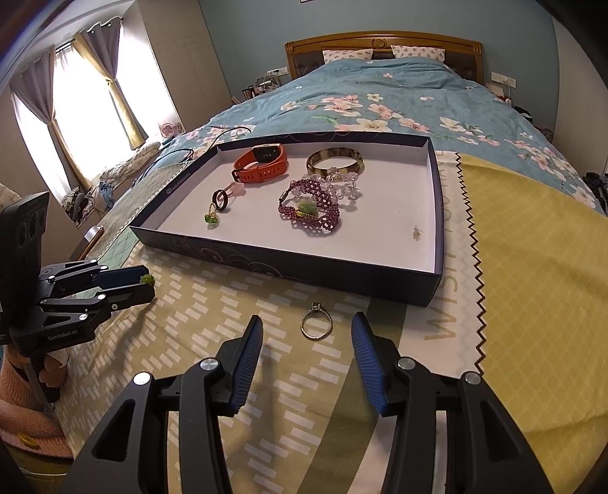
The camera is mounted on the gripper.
Input: How far into the scene is the point at (435, 355), counting from the camera? Measure in centimeters. A rough figure will do. Format: JSON
Output: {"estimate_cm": 10}
Input: farther from camera: the point at (349, 233) than the point at (419, 268)? Format: JSON
Output: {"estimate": true}
Input: Tell me the depth offset from the point at (486, 243) to the point at (226, 83). Measure in centimeters. A rough figure will do. Format: JSON
Output: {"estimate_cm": 196}
Input: How far from the point at (349, 233) is the point at (226, 83)? Measure in centimeters. A rough figure will do. Format: JSON
Output: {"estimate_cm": 307}
Input: Depth check: which is nearer the camera, the point at (320, 246) or the point at (222, 400)? Format: JSON
Output: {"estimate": "point at (222, 400)"}
Input: how far between the point at (435, 355) and the point at (419, 268)
Measure in centimeters. A rough figure will do. Format: JSON
Output: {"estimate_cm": 6}
Input: Quick check: how far is the point at (486, 243) from the point at (320, 246)? Measure in centimeters. A rough figure will do. Format: JSON
Output: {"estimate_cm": 13}
